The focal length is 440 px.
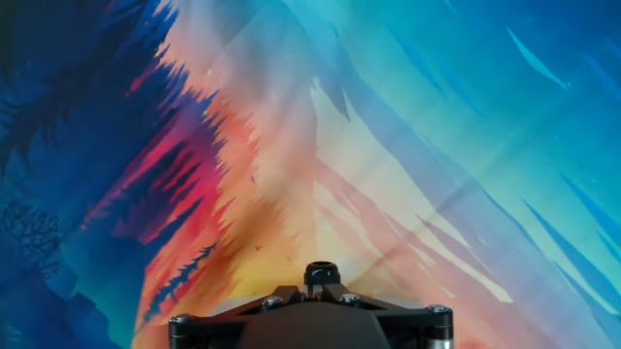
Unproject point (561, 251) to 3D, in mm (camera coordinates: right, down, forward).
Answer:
(195, 56, 348)

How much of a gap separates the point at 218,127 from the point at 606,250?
0.32 m

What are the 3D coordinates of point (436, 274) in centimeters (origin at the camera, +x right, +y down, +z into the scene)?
(9.8, 7.6, 35.5)

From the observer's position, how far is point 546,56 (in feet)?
1.10

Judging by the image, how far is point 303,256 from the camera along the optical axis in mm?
358

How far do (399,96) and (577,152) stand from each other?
14.5 cm

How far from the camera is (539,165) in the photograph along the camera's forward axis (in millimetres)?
343

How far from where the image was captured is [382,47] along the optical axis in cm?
33.9

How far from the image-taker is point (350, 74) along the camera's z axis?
1.118ft

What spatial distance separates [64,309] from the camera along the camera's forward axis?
368mm

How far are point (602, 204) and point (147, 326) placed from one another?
381 mm

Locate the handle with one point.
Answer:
(322,273)

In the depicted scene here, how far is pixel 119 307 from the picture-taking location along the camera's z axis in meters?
0.37

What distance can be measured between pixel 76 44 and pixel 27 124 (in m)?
0.08

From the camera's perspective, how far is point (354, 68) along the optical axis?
340 mm
